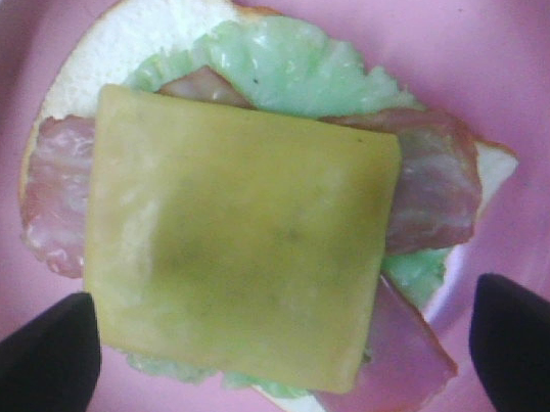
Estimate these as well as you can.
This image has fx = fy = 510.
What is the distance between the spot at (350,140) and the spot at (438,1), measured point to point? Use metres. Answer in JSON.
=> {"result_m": 0.069}
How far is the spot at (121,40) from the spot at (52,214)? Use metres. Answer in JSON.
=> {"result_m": 0.056}
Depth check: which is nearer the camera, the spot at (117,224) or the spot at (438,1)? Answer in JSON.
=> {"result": "spot at (117,224)"}
